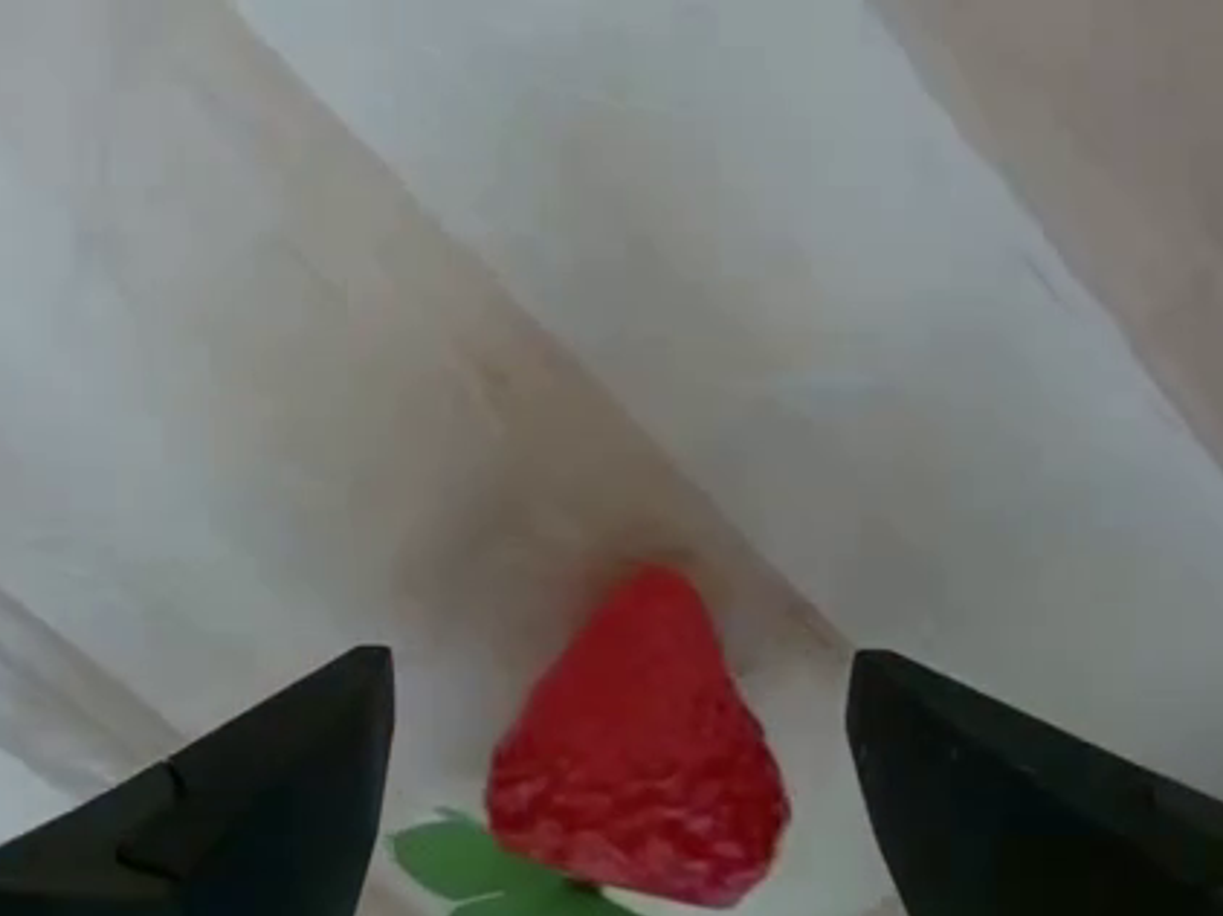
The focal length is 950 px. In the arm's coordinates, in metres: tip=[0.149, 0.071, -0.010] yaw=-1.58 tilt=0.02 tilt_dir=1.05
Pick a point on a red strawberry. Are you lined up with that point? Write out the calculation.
Red strawberry: at (633, 781)
Where the gripper would land: (627, 688)
Gap right in the image ≈ 0.000 m
Gap up in the image ≈ -0.001 m
Image right, in the arm's axes = (cos(yaw), sin(yaw)) = (cos(-1.58), sin(-1.58)) = (-0.009, -1.000)
Image up, in the arm's axes = (-sin(yaw), cos(yaw)) = (1.000, -0.009)
Move = gap right × image right + gap up × image up = 0.000 × (-0.009, -1.000) + (-0.001) × (1.000, -0.009) = (-0.001, 0.000) m
Goal = tip + move = (0.149, 0.071) + (-0.001, 0.000) = (0.148, 0.071) m
Distance to move = √((-0.001)² + 0.000²) = 0.001 m
Lined up (within 0.02 m)? 0.001 < 0.02, so yes
